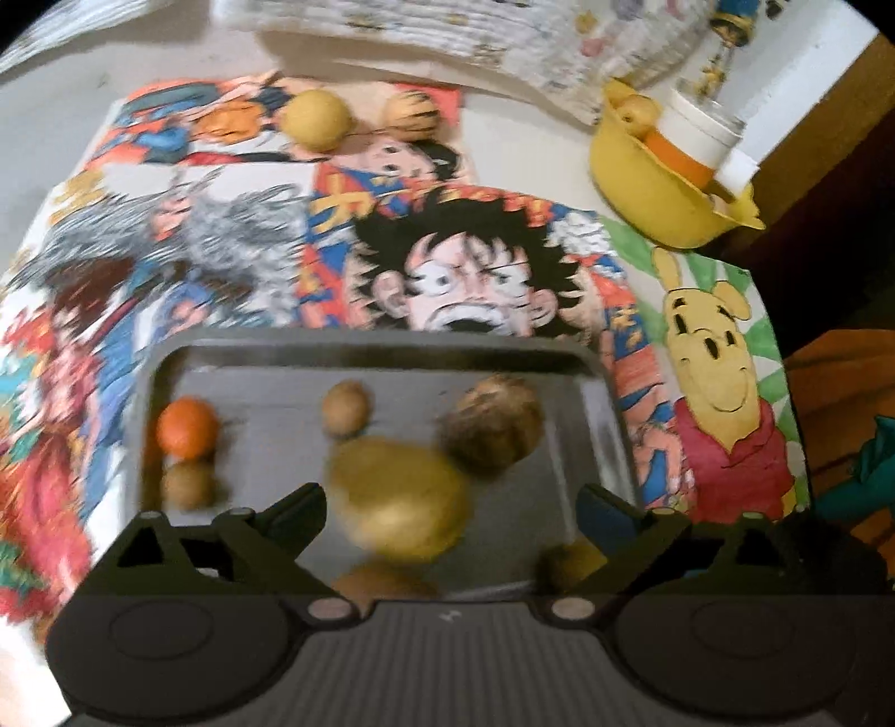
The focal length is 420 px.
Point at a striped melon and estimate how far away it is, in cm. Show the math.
Location: (495, 423)
Edge pixels: (463, 396), (524, 457)
Size in pixels = sqrt((524 - 463)^2 + (457 - 396)^2) = 86 px
Physical size ≈ 4.5 cm
Distance from the camera = focal length * physical size / size in pixels = 420 * 4.5 / 86 = 22.0 cm
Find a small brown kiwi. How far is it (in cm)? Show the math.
Location: (345, 415)
Edge pixels: (322, 412), (373, 408)
Size in pixels = sqrt((373 - 322)^2 + (412 - 408)^2) = 51 px
Physical size ≈ 2.7 cm
Distance from the camera = focal length * physical size / size in pixels = 420 * 2.7 / 51 = 22.2 cm
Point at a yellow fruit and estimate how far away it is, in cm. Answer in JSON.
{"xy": [315, 119], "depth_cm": 26.4}
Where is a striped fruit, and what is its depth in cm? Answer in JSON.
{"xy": [410, 116], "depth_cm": 30.0}
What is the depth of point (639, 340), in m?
0.299
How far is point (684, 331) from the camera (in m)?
0.349
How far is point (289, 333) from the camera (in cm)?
22.2
